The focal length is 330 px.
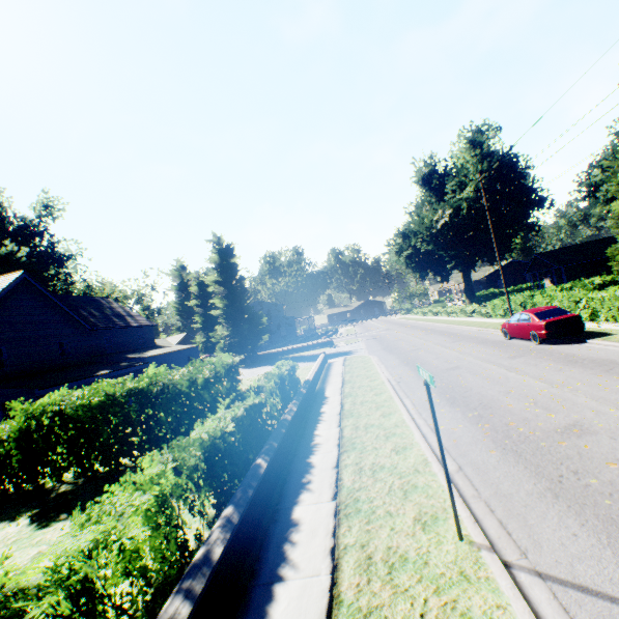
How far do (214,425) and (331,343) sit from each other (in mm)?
30362

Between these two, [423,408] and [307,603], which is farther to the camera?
[423,408]

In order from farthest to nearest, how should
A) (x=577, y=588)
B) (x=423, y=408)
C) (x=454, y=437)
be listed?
(x=423, y=408) → (x=454, y=437) → (x=577, y=588)

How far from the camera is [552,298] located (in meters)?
21.7

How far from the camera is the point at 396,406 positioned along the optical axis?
1088cm

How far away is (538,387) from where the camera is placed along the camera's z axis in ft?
33.3

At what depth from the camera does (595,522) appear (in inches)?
174

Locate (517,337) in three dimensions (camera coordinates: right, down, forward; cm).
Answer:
(1128, 155, 1791)

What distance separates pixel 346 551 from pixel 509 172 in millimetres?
53114

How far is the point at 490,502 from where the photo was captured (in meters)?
5.31

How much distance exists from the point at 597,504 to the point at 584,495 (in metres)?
0.25

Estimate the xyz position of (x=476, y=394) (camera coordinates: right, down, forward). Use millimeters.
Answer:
(5429, 2787, 10728)

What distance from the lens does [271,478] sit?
6906 mm

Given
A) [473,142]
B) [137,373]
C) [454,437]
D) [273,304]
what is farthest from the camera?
[273,304]

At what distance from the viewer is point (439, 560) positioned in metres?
4.21

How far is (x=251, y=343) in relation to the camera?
38534 millimetres

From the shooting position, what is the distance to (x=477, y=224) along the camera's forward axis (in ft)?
137

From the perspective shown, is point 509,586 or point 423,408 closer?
point 509,586

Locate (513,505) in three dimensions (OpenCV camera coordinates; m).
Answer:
(3.19, 3.07, 5.12)

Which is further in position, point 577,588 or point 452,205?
point 452,205

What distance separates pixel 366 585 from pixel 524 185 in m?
54.8

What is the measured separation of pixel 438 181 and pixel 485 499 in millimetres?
49681

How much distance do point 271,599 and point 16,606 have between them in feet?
9.04
